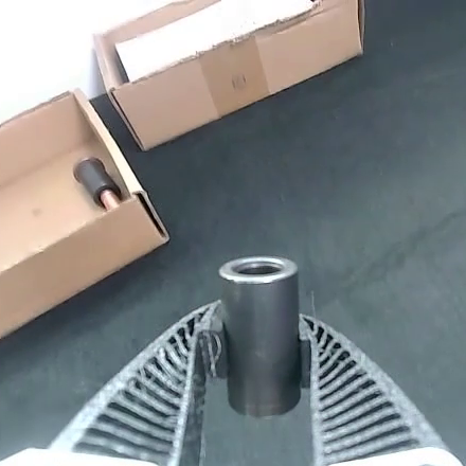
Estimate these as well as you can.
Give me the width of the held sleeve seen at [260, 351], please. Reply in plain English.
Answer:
Something like 1.9 cm.
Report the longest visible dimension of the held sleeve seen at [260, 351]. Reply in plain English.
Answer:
4.1 cm, roughly.
